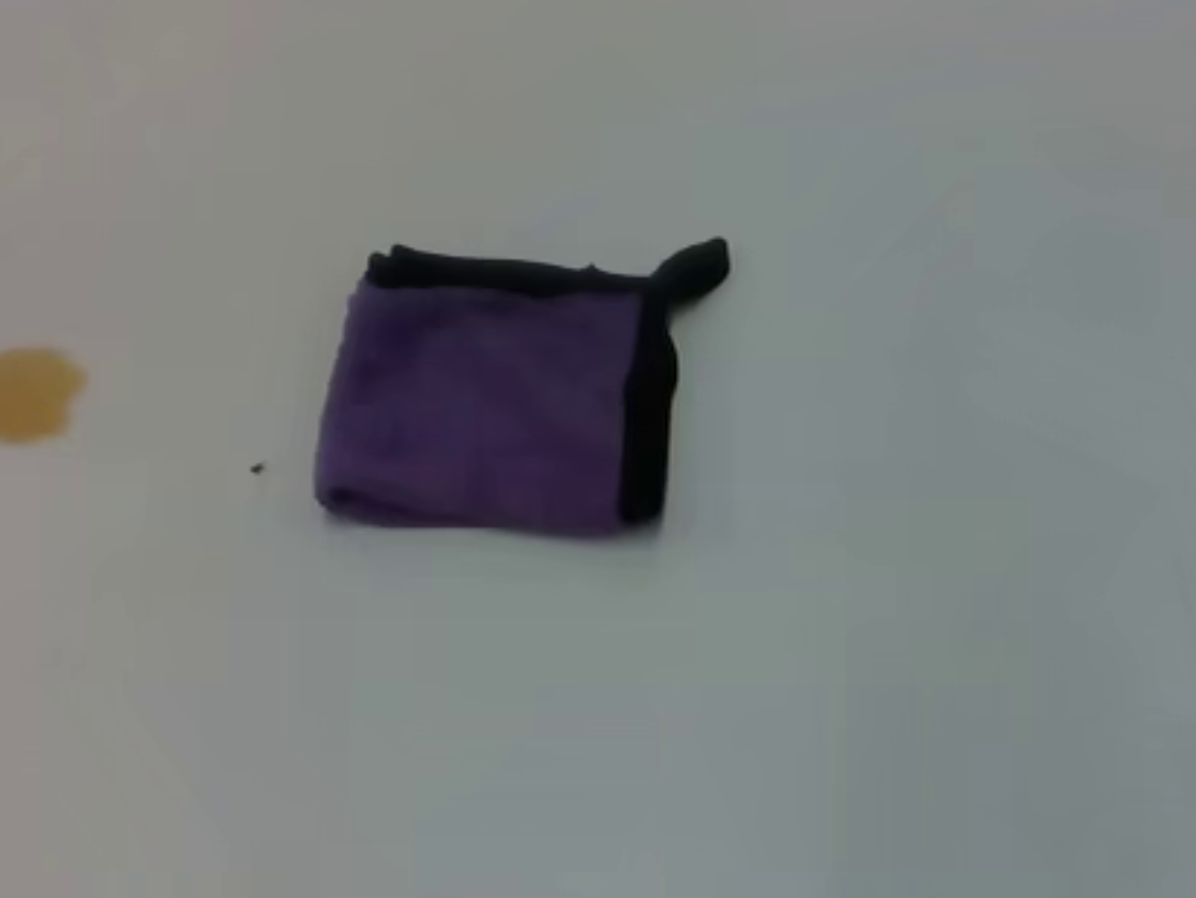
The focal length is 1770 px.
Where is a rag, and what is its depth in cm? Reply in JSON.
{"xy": [497, 395], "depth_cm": 58.2}
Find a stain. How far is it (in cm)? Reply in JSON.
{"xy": [18, 395], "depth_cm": 59.7}
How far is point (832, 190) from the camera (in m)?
0.65
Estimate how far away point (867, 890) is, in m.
0.51
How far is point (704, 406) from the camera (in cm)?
60.0
